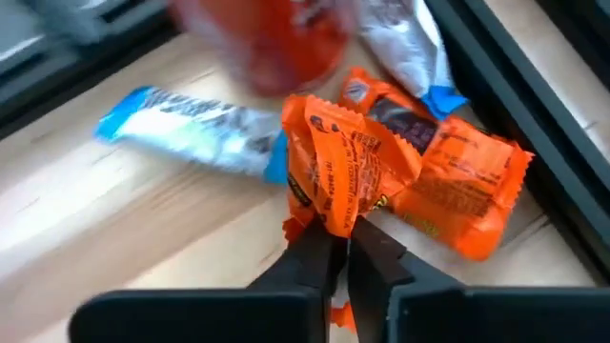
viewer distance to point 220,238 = 0.142 metres
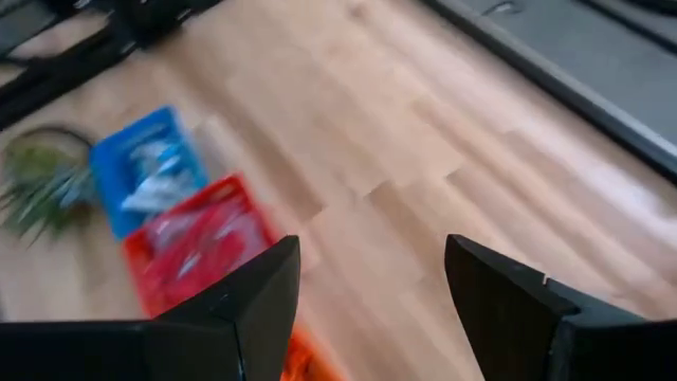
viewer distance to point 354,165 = 0.448 metres
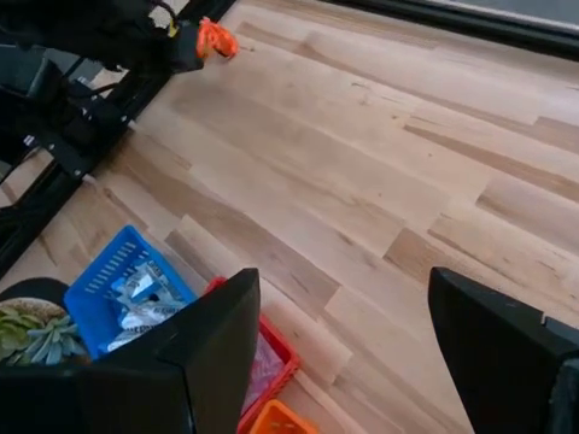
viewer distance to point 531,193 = 0.344 metres
